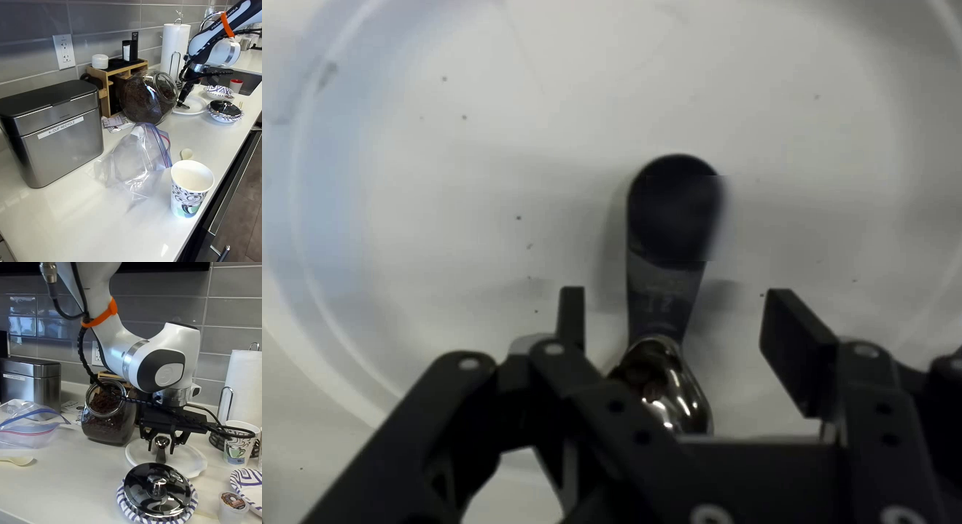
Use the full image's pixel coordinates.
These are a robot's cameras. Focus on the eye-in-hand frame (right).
distance camera to the white plate @ (455,205): 15.8 cm.
depth at pixel (441,137): 14.6 cm.
estimated depth of the measuring spoon @ (662,294): 17.5 cm.
pixel (944,220) distance to camera: 16.9 cm.
